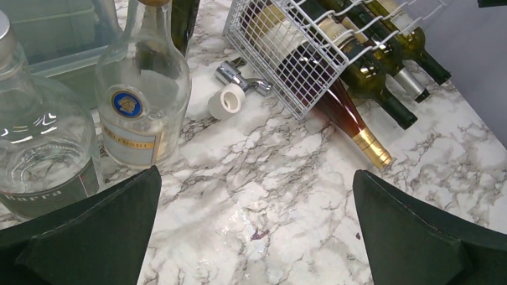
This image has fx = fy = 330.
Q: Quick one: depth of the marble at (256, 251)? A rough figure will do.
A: 40 cm
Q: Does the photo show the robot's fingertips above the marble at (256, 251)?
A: yes
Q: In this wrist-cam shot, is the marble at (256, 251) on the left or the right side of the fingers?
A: left
